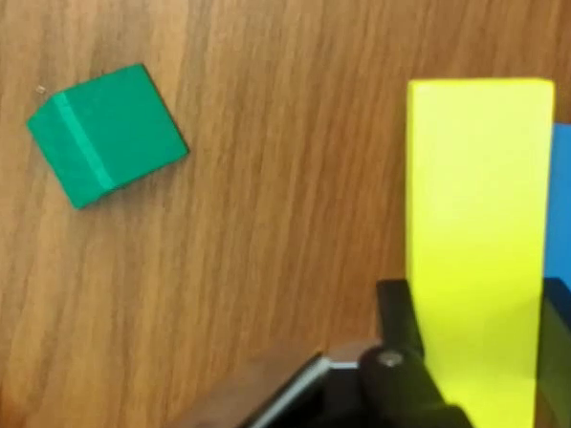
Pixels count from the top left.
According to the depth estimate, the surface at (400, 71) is 20.3 centimeters from the camera.
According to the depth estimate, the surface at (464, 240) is 15.2 centimeters from the camera.
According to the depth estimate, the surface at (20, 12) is 21.6 centimeters from the camera.
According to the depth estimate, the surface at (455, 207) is 15.0 centimeters from the camera.
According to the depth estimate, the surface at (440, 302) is 15.5 centimeters from the camera.
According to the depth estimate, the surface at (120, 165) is 20.1 centimeters from the camera.
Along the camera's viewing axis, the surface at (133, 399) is 23.4 centimeters out.
